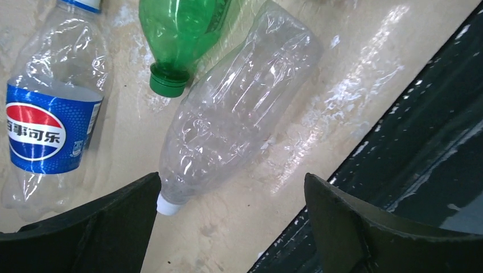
### Is the green bottle hovering to the left of the claw? Return a boolean.
true

### To get the green bottle to the blue label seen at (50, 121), which way does it have to go in the frame: down or up?
down

### Which way — left or right — should the gripper slide to line up with the blue label?
left

